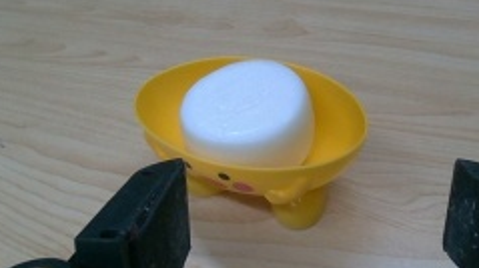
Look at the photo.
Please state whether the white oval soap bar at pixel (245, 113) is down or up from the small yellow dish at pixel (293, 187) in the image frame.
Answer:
Up
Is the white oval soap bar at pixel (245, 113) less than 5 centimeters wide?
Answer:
No
